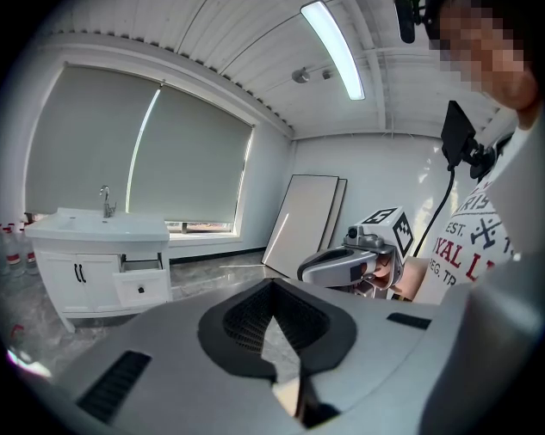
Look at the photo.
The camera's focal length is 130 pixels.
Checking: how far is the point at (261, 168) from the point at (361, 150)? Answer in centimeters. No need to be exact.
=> I'd say 202 centimeters.
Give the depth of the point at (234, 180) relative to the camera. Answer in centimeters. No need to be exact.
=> I'd estimate 241 centimeters.
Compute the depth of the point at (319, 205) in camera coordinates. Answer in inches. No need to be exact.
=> Approximately 84 inches.
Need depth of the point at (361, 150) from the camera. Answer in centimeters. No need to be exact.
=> Looks like 204 centimeters.
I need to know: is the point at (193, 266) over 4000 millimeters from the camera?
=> Nope.
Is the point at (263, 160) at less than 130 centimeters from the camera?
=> Nope.
